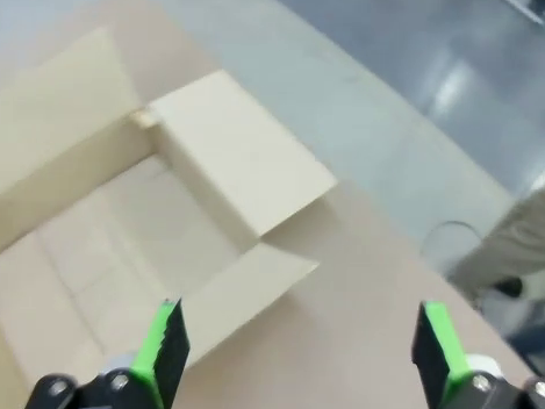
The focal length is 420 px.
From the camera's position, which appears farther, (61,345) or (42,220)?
(42,220)

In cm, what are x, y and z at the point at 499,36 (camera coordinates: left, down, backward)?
(-147.3, -108.2, -230.8)

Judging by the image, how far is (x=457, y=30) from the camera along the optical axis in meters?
2.276

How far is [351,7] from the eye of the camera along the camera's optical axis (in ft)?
7.478

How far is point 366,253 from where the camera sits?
55.7 centimetres

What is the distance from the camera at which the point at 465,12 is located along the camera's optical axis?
2395 millimetres

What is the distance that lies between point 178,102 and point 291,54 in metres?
1.636

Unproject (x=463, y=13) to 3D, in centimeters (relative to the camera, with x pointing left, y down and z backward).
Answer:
(-126.0, -125.6, -238.5)

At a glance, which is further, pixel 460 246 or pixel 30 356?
pixel 460 246

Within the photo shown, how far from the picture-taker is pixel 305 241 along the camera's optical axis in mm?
562

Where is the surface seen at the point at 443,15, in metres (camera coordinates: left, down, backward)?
(-1.089, -1.198, -2.345)

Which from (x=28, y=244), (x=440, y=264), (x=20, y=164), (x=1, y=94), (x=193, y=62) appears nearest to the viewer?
(x=1, y=94)

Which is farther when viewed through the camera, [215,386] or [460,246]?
[460,246]

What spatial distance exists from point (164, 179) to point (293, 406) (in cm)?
35.4

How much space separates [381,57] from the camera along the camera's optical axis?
207.3cm

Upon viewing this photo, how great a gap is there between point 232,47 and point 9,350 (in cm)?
186.5

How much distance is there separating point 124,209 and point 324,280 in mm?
291

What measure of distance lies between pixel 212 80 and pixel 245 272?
280 mm

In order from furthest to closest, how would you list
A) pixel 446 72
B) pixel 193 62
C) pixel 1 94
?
1. pixel 446 72
2. pixel 193 62
3. pixel 1 94

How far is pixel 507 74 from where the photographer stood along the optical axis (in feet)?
6.970

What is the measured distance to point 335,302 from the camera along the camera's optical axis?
1.715 feet

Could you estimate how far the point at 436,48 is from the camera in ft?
7.110

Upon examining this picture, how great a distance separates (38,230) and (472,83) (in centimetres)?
218.8
